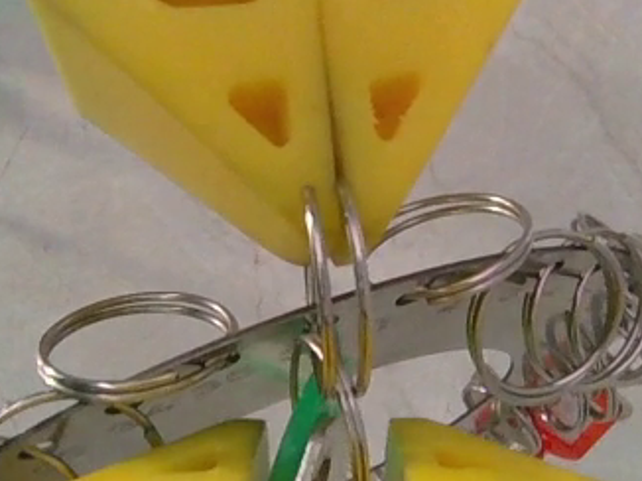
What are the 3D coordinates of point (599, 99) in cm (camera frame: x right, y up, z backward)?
(15.8, 8.0, -43.3)

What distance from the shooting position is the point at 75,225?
367 mm

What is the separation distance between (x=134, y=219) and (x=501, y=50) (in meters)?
0.232

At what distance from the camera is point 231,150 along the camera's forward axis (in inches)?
2.63

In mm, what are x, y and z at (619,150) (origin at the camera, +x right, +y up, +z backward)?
(162, 49, -417)

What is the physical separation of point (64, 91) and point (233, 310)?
15.5 cm

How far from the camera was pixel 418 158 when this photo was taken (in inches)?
2.79

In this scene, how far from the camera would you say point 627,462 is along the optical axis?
33.6 cm

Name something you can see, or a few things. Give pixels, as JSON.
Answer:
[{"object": "keys", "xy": [288, 458]}, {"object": "red tag", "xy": [556, 440]}, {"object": "keyring", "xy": [434, 302]}]

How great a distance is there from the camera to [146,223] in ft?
1.215

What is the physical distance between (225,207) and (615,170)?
0.376 meters

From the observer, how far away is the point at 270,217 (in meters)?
0.071

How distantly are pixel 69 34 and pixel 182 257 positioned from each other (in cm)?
30.5

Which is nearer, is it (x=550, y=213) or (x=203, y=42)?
(x=203, y=42)

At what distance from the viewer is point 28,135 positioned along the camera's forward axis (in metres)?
0.389

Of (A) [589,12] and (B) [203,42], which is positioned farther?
(A) [589,12]

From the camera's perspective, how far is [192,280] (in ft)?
1.177

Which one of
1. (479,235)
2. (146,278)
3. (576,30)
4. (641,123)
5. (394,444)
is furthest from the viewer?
(576,30)
